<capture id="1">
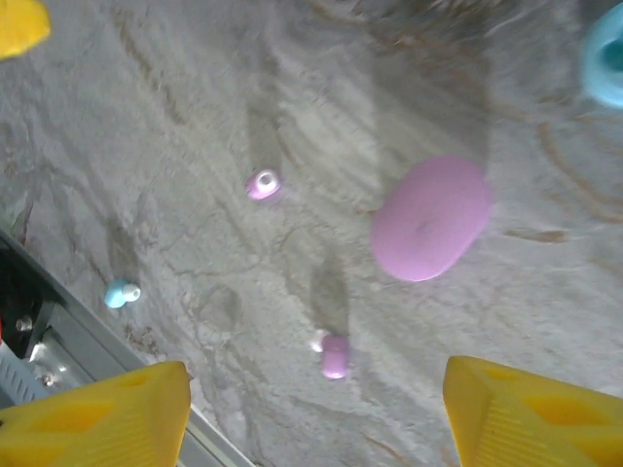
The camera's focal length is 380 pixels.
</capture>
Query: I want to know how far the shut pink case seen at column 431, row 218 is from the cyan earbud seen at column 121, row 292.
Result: I'd say 22.2 centimeters.
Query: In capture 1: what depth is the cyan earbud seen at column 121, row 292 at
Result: It's about 27.0 centimeters away.
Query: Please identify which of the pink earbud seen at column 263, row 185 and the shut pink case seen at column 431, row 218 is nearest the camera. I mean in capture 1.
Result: The shut pink case, it seems.
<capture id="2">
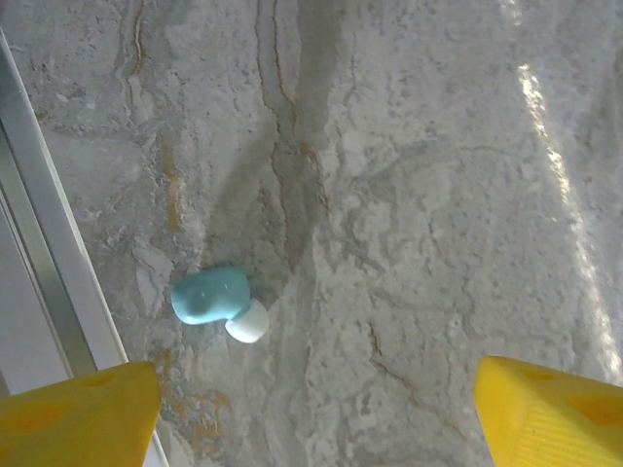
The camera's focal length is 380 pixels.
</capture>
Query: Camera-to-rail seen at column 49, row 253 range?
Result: 11.4 centimeters or so.
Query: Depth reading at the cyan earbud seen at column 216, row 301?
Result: It's roughly 10.2 centimeters from the lens.
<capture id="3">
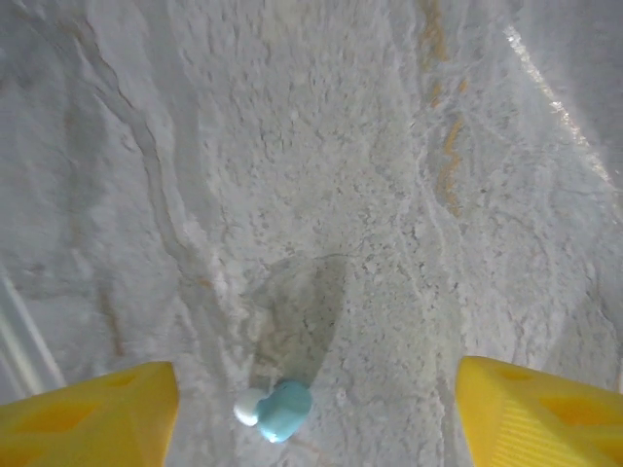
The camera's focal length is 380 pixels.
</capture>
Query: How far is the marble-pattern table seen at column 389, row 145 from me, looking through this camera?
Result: The depth is 13.6 centimeters.
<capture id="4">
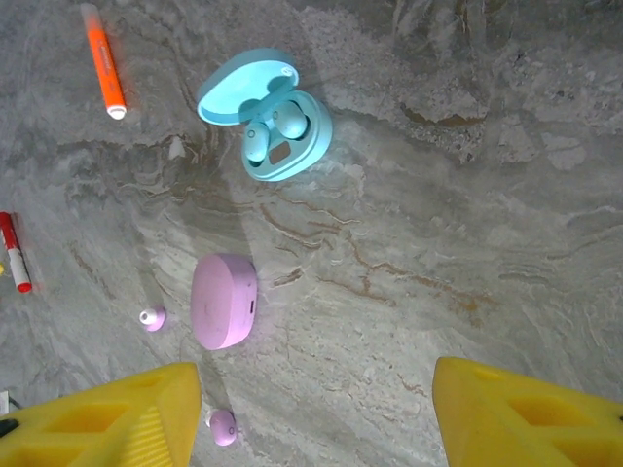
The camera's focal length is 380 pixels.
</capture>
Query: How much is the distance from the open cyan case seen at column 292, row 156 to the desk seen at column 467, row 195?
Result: It's about 8.9 centimeters.
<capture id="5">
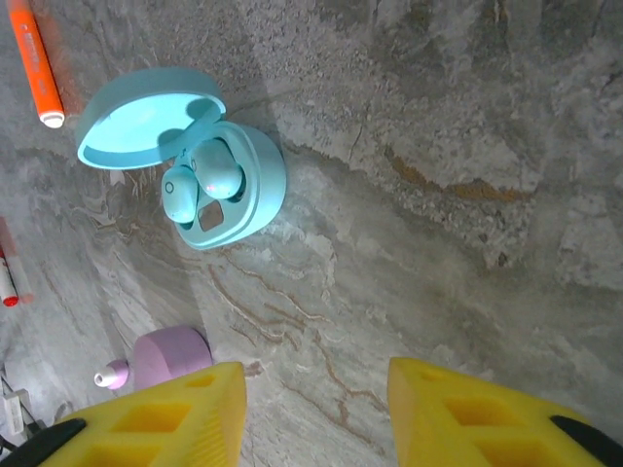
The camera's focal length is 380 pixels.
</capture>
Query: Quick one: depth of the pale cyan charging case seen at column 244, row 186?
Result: 12.8 centimeters or so.
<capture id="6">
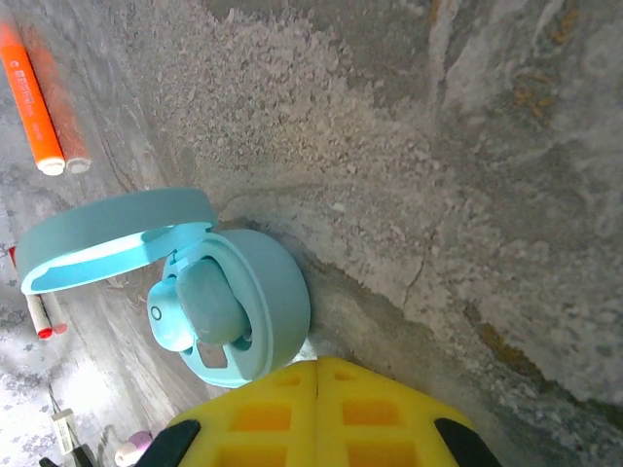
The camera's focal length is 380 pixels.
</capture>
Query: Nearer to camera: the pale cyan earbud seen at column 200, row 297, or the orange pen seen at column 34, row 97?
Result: The nearer one is the pale cyan earbud.
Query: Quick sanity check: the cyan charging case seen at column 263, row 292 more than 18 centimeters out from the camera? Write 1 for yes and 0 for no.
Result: 0
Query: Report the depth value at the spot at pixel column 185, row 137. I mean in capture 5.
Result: Somewhere near 14.9 centimeters.
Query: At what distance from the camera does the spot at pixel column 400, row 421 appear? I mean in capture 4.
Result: Roughly 18.2 centimeters from the viewpoint.
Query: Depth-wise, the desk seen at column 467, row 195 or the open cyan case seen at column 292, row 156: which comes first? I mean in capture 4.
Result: The desk is nearer.
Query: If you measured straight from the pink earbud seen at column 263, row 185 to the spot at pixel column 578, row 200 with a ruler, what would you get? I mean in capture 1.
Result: ~15.0 centimeters
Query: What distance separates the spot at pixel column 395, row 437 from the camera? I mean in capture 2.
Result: Maybe 11.5 centimeters.
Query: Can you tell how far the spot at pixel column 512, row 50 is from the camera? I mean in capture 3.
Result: It's roughly 13.0 centimeters from the lens.
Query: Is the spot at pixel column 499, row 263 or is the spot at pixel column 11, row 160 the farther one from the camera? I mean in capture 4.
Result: It would be the spot at pixel column 11, row 160.
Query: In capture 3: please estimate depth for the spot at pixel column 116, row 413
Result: Approximately 6.8 centimeters.
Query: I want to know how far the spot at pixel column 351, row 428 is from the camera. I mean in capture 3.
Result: Estimated at 13.9 centimeters.
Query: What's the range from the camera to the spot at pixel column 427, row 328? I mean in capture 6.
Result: Approximately 7.3 centimeters.
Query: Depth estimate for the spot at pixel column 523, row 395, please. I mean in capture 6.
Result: Somewhere near 6.2 centimeters.
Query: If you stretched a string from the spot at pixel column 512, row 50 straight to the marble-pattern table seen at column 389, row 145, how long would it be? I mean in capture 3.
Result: Around 5.3 centimeters.
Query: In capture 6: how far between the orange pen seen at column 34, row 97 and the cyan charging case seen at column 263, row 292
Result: About 26.7 centimeters apart.
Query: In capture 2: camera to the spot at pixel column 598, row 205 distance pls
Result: 10.9 centimeters or so.
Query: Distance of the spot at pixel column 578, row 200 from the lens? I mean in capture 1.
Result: Roughly 16.3 centimeters.
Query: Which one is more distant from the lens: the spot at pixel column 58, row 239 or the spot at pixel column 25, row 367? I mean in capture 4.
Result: Farther: the spot at pixel column 25, row 367
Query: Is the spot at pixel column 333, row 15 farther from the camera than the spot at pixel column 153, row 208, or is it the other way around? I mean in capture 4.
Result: That would be the spot at pixel column 153, row 208.
